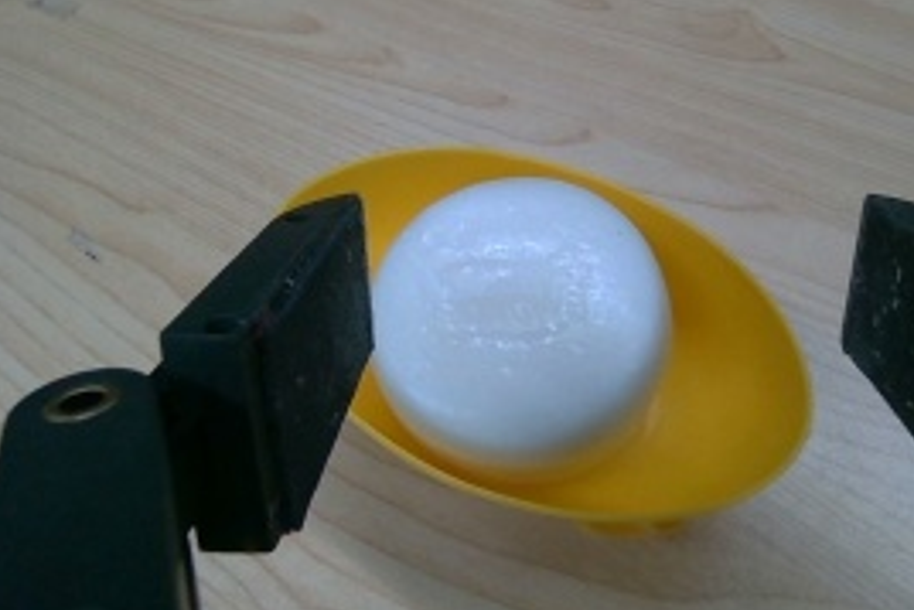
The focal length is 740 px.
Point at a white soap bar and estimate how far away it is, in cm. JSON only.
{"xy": [520, 298], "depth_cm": 15.4}
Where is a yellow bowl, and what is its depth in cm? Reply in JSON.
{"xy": [721, 434], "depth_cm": 16.0}
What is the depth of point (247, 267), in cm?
7.9
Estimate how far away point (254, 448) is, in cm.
6.8
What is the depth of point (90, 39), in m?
0.293
